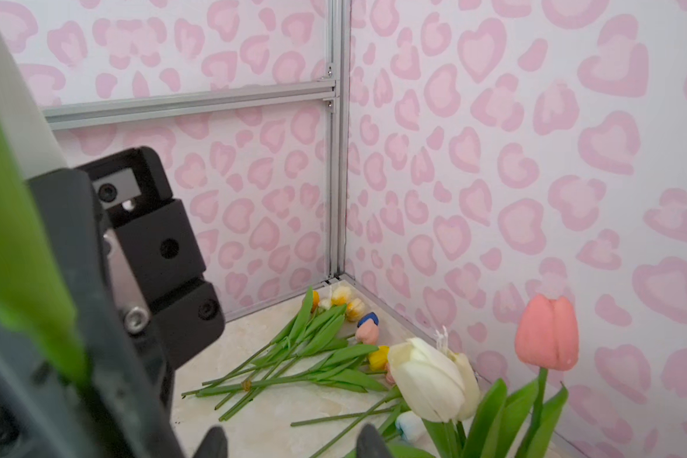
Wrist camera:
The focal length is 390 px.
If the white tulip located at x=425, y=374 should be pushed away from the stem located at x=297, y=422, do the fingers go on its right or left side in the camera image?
left

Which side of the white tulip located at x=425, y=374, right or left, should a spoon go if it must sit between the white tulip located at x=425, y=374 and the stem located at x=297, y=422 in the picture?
left

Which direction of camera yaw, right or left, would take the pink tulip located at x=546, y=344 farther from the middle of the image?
left

